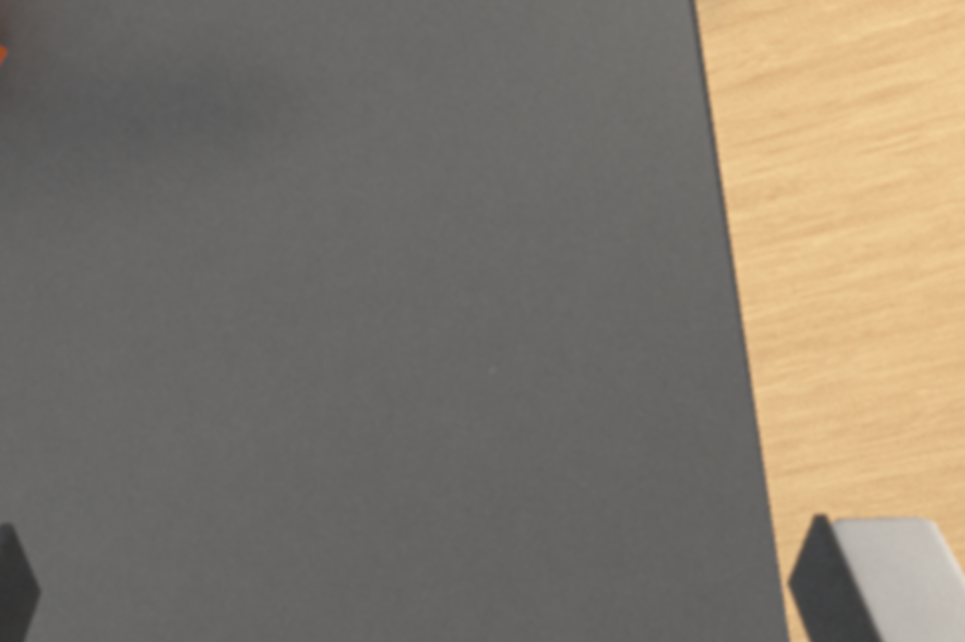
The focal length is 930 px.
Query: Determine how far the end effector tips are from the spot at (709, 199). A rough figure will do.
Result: Roughly 6 inches
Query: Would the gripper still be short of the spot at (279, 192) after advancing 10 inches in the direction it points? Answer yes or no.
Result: No
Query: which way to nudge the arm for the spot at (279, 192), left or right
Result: Left
